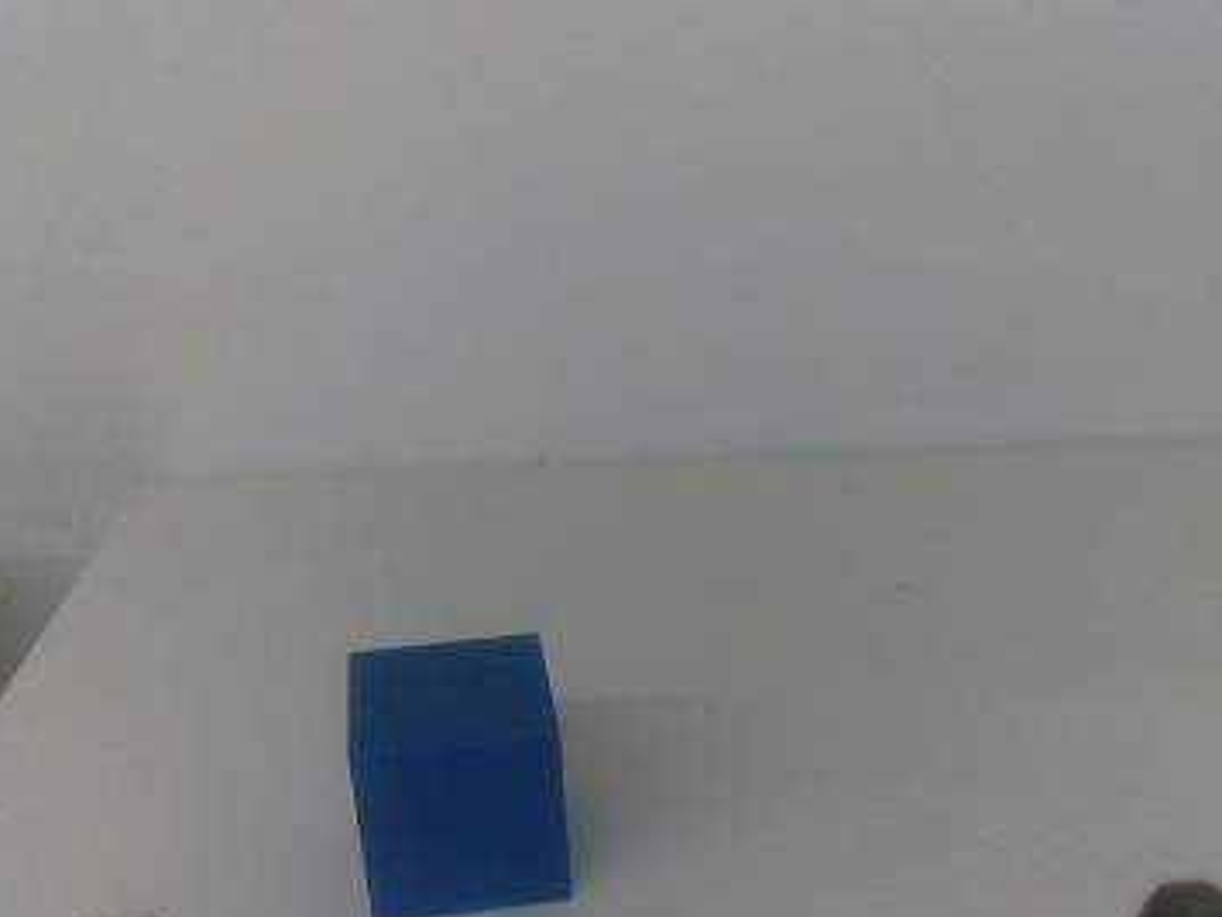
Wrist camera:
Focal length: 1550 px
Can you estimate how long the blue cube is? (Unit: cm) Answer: 6.7cm
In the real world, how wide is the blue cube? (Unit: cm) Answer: 4.7cm
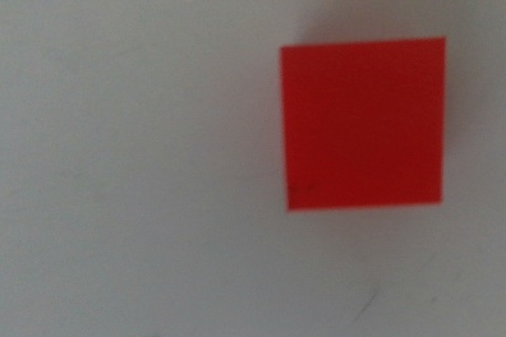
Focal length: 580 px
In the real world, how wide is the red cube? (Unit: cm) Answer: 4.8cm
